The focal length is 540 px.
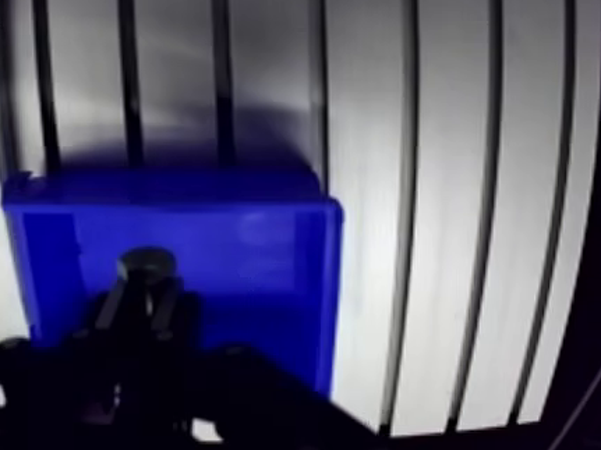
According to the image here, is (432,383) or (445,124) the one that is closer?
(445,124)

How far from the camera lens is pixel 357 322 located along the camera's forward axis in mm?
321

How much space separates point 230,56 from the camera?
0.27 meters

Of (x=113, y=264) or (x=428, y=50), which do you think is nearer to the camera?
(x=428, y=50)

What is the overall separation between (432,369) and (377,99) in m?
0.18

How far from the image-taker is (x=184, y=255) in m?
0.30

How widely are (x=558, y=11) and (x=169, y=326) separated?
27.1cm

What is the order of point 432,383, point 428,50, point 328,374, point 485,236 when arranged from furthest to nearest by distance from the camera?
point 432,383, point 485,236, point 428,50, point 328,374

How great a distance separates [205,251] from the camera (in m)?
0.30

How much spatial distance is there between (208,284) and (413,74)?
0.547 ft

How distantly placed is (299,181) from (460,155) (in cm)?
10.0

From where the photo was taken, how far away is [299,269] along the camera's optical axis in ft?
1.00

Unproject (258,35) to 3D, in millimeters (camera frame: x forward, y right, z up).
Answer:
(265, -20, 98)

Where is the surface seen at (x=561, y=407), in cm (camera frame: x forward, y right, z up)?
(155.1, 88.1, -59.1)

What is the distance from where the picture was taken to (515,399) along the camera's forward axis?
0.36 m

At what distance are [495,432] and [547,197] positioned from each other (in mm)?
1517

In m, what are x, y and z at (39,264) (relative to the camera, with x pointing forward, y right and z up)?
(0.263, -0.140, -0.020)

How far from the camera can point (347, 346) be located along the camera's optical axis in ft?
1.07

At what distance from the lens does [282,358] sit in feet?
0.91

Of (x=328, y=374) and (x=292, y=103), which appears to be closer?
(x=328, y=374)

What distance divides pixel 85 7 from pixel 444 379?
0.32 metres

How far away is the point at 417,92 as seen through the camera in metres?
0.28

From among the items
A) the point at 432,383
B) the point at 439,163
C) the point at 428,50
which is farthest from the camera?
the point at 432,383
